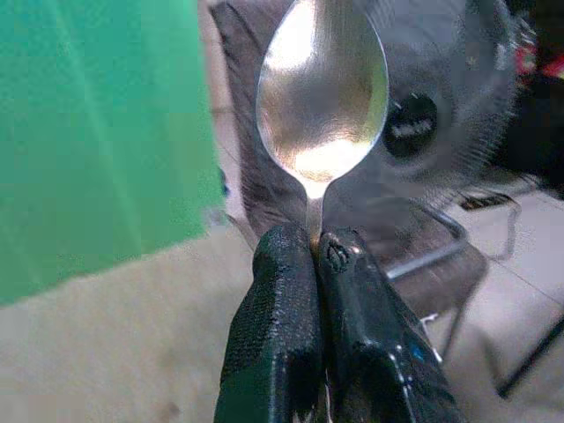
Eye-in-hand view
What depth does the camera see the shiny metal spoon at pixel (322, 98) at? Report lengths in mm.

117 mm

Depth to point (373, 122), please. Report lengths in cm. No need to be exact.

12 cm

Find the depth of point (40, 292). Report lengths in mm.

271 mm

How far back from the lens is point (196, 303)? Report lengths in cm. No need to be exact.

28 cm

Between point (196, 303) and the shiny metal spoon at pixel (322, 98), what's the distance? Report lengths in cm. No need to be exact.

21 cm

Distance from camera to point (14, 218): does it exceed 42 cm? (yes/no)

no

